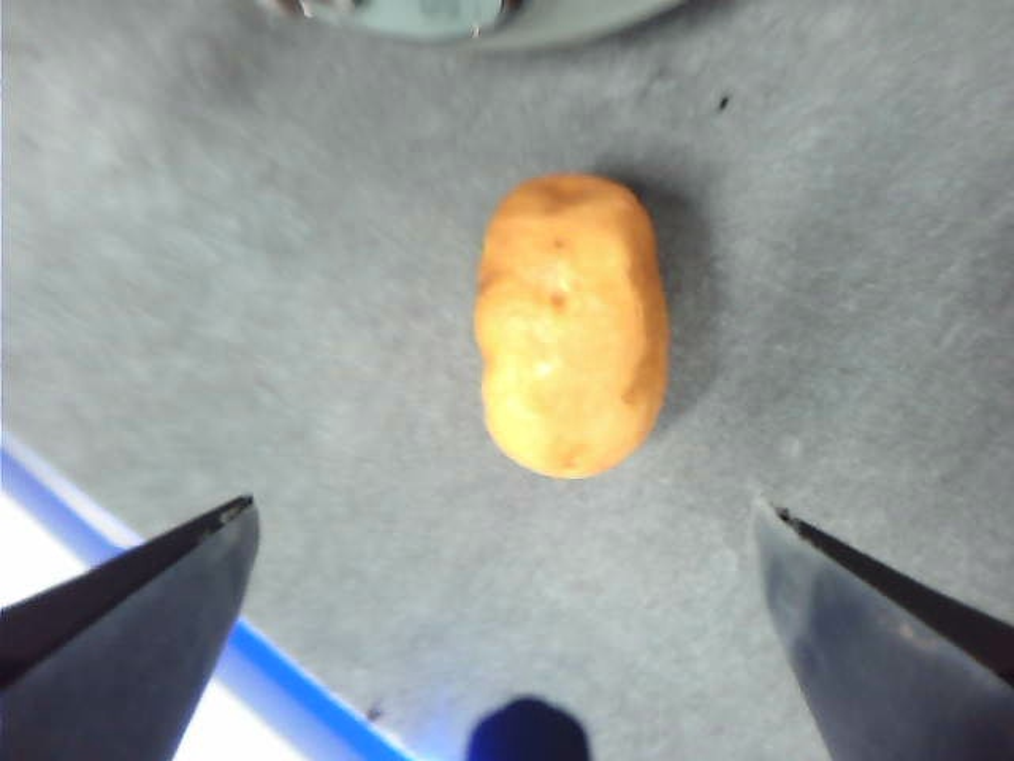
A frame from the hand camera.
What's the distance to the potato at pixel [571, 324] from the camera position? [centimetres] 19.8 centimetres
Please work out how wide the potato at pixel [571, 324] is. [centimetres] 5.9 centimetres
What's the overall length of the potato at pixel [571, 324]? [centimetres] 9.2 centimetres
